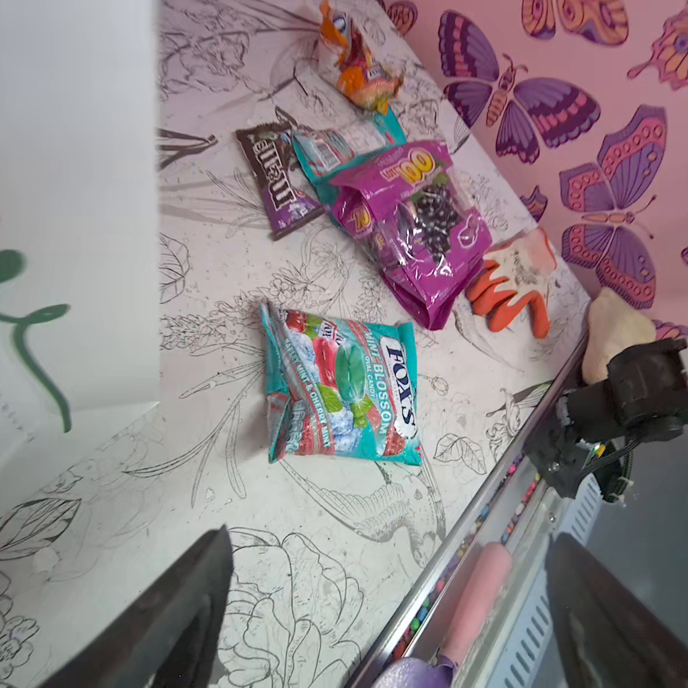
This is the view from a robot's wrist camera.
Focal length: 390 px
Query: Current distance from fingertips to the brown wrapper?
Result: The gap is 36.3 centimetres.
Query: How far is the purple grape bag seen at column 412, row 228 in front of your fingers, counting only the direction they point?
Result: 33.9 centimetres ahead.
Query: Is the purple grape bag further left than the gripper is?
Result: no
